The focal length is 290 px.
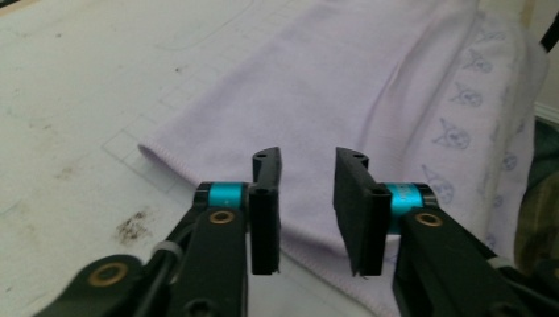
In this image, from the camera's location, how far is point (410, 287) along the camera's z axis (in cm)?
7.1

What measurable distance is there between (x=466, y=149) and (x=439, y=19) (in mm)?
176

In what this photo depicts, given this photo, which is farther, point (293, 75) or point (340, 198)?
point (293, 75)

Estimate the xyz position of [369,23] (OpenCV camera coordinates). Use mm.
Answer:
(99, -146, 308)

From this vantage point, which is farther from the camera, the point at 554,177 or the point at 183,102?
the point at 554,177

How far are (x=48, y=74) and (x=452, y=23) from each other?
1.312ft

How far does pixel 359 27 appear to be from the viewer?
0.996 feet

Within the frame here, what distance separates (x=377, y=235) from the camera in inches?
3.04

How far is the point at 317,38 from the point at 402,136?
0.14m

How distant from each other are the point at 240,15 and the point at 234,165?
21.4 centimetres

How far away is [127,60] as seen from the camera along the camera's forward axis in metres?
0.28

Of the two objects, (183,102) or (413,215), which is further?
(183,102)

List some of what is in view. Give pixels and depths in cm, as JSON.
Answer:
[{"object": "towel", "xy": [368, 79], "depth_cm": 25.3}]

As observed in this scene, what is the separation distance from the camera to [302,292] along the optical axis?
0.15 meters

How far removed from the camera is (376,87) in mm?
247

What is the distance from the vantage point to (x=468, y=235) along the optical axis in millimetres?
68

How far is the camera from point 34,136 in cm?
21.7

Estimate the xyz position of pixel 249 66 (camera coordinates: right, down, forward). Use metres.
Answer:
(-0.026, -0.082, 0.259)
